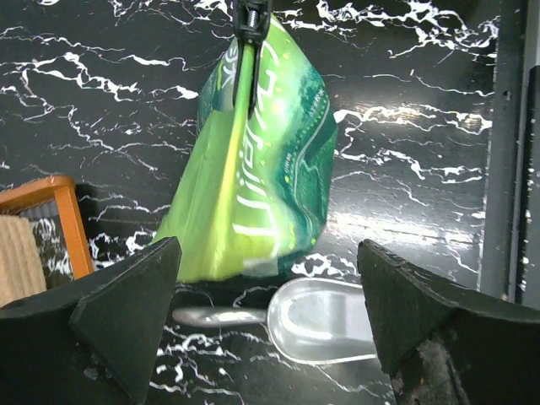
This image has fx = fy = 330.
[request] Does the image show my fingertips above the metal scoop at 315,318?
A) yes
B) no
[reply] A
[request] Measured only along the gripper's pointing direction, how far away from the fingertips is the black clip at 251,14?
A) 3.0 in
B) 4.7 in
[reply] B
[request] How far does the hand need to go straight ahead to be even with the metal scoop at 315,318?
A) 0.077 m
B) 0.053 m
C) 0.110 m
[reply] B
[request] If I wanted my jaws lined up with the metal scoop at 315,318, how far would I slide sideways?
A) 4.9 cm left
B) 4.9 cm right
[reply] B
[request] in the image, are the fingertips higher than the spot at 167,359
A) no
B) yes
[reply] B
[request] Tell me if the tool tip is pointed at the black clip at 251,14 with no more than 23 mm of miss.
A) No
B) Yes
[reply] A
